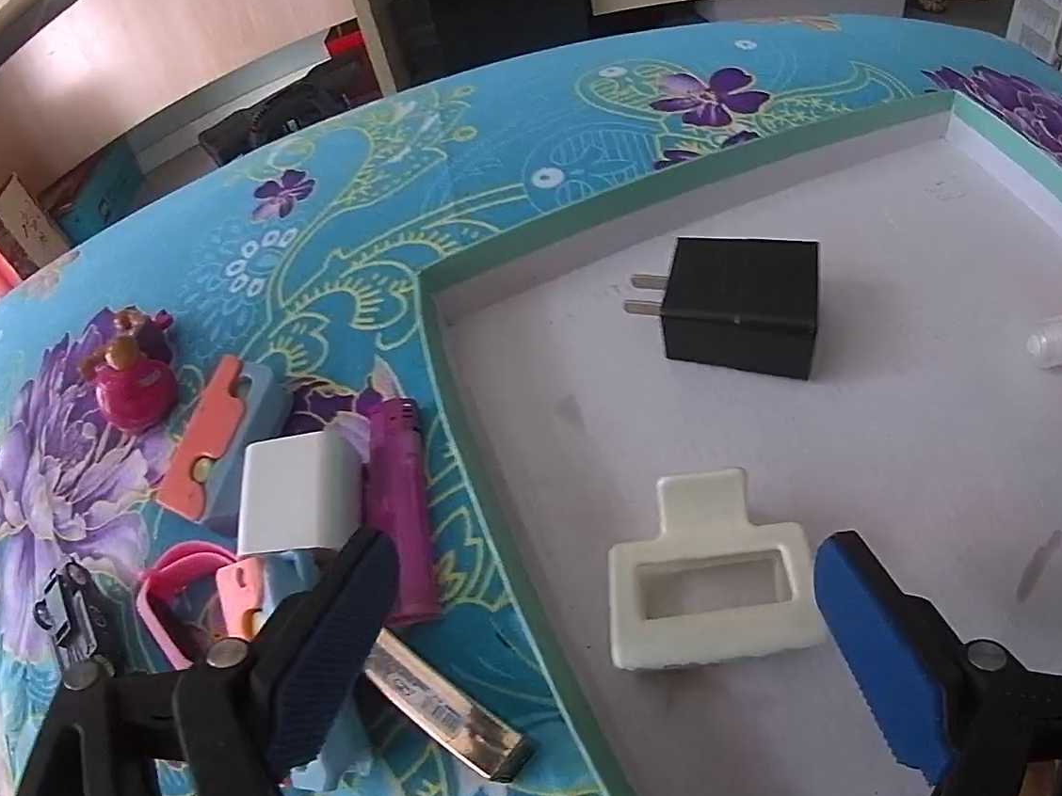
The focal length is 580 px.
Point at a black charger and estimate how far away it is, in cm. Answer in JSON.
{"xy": [740, 301], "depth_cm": 17.8}
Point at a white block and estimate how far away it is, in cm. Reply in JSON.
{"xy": [300, 484], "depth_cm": 16.8}
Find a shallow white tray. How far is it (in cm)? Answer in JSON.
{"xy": [756, 781], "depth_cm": 12.4}
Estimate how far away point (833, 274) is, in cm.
21.7
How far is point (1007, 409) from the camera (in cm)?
17.3
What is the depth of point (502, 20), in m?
1.04
